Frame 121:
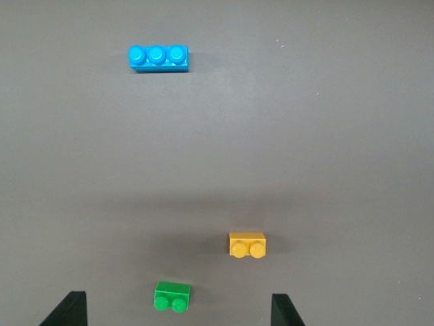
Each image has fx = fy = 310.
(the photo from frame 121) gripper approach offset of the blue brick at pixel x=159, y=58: 35 centimetres
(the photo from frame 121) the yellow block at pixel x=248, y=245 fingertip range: 40 centimetres
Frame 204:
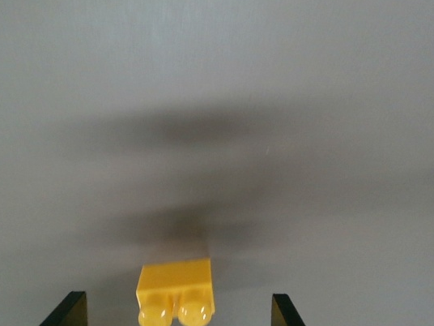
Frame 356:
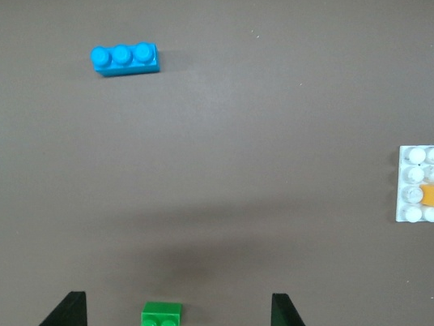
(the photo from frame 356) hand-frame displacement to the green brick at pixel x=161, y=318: Left 5 centimetres / down 19 centimetres / forward 33 centimetres
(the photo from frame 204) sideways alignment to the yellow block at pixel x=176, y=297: Left 1 centimetre
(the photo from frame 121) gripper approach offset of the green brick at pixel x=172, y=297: 38 centimetres
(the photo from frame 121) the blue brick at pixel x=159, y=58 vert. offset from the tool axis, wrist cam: Up 23 centimetres
